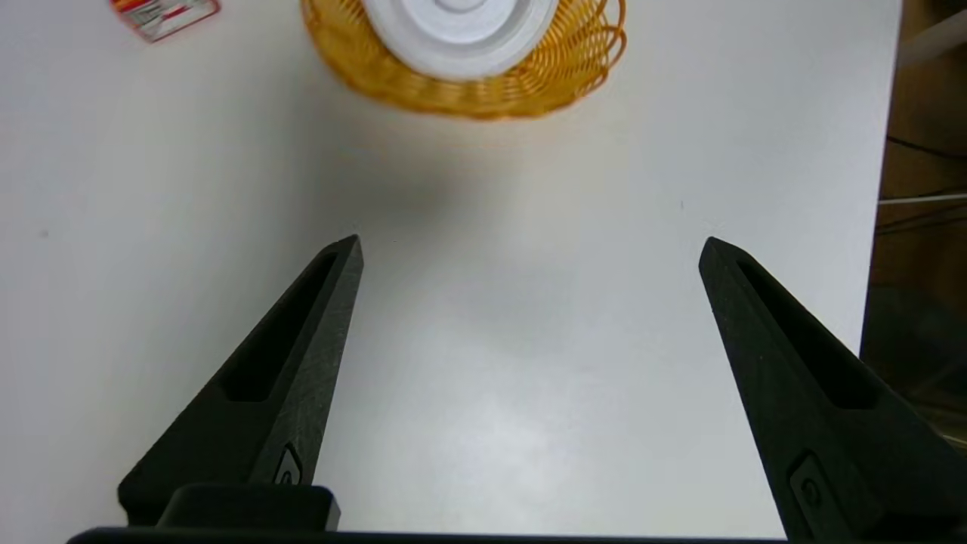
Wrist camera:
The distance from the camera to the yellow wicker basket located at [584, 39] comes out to 299 millimetres.
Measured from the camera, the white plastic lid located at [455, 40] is 278 millimetres away.
